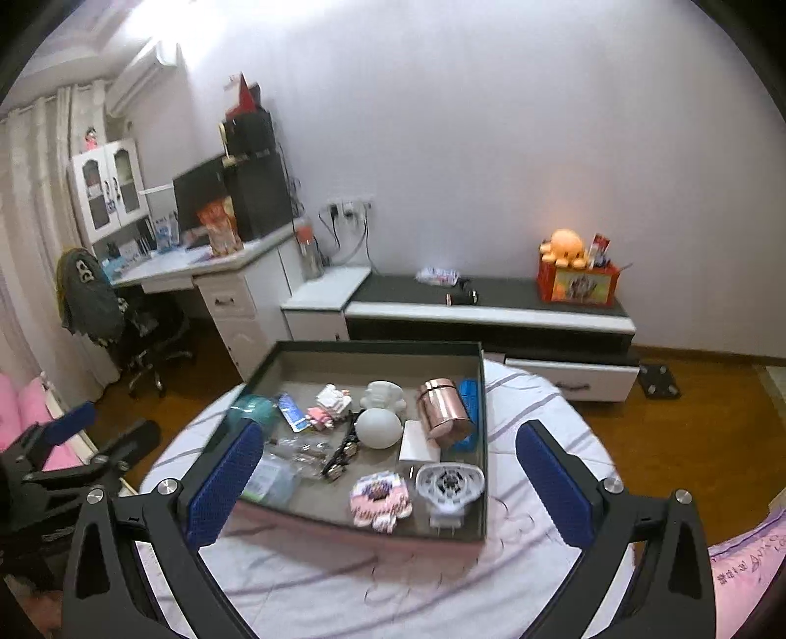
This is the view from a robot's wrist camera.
Want the plush toy farther from the image centre? Push it from which side, left or right?
(A) left
(B) right
(A)
Sweeping the plush toy farther from the pink card at (x=381, y=499): fingers go on which side of the plush toy, right or left, in the camera view?
(A) left
(B) right
(A)
In a depth visualization where nearer surfaces are drawn brighter, which would appear darker, the plush toy or the rose-gold metal jar?
(A) the rose-gold metal jar
(B) the plush toy
(B)
